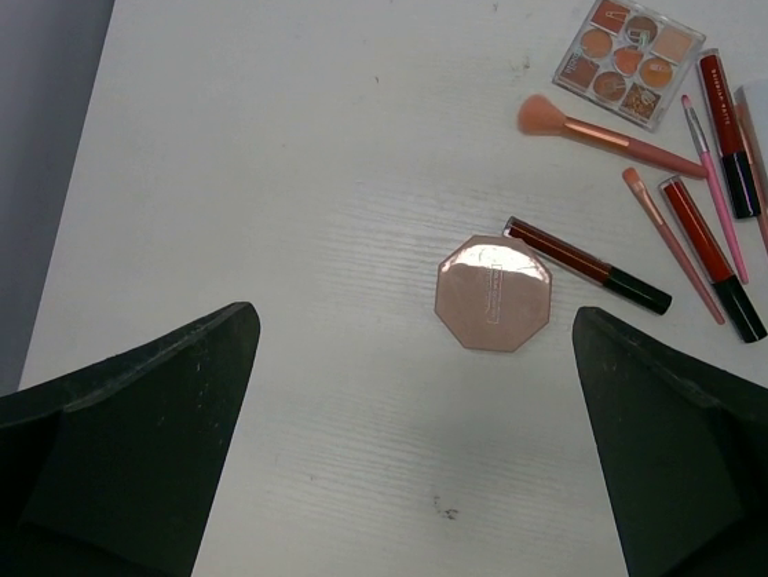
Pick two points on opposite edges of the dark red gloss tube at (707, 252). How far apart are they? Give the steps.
Actual span ≈ 10.3 cm
Endpoints: (667, 179), (756, 339)
Span in the image = √((756 − 667)² + (339 − 179)²) = 183 px
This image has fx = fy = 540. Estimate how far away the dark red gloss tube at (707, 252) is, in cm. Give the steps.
Depth = focal length × actual span / span in the image = 540 × 10.3 / 183 = 30.4 cm
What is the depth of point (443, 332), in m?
0.322
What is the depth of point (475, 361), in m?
0.318
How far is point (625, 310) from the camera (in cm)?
31.4
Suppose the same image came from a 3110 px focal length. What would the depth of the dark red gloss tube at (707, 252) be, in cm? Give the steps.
Depth = focal length × actual span / span in the image = 3110 × 10.3 / 183 = 175.0 cm
